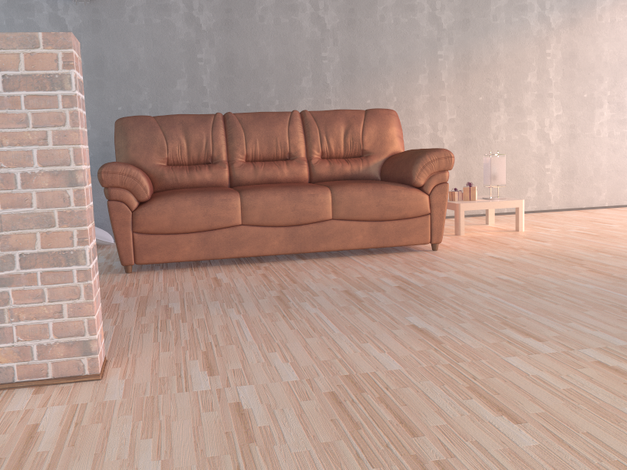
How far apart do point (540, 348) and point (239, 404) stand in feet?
3.43

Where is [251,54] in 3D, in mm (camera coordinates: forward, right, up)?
(5683, -520, 1507)

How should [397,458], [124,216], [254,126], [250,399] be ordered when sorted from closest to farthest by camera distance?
[397,458] < [250,399] < [124,216] < [254,126]

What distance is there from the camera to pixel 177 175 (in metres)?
4.54

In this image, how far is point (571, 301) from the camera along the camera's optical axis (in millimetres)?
2901

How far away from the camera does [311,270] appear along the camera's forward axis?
3870 mm

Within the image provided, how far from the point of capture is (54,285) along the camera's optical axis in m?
2.05

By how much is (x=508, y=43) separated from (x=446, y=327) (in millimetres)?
4322

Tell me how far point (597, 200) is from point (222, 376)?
5395 millimetres

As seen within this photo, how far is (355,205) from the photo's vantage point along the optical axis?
420cm

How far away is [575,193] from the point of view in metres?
6.48

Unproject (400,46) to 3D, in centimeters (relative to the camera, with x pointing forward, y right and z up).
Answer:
(595, 76, 165)

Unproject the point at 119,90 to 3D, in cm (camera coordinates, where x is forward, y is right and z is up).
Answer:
(549, -157, 117)

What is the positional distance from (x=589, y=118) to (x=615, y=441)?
5.44 metres

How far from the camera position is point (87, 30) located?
5.38 m

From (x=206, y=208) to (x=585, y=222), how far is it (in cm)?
322

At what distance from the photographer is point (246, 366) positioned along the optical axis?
220 centimetres

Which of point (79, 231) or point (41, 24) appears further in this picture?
point (41, 24)

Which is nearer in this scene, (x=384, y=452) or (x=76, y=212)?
(x=384, y=452)

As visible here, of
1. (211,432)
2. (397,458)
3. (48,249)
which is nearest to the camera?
(397,458)

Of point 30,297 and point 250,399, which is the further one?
point 30,297

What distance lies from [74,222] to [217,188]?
2.37 meters

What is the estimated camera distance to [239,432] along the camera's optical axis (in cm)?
168
